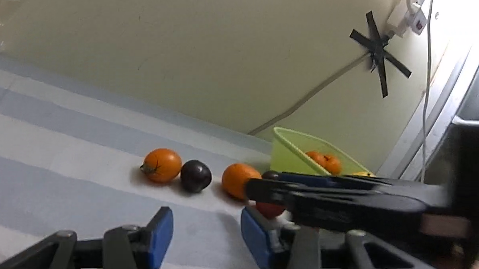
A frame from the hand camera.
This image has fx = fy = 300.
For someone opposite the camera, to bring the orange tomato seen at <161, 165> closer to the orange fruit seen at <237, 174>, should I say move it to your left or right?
left
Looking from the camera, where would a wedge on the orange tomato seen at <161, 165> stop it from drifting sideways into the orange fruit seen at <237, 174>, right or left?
right
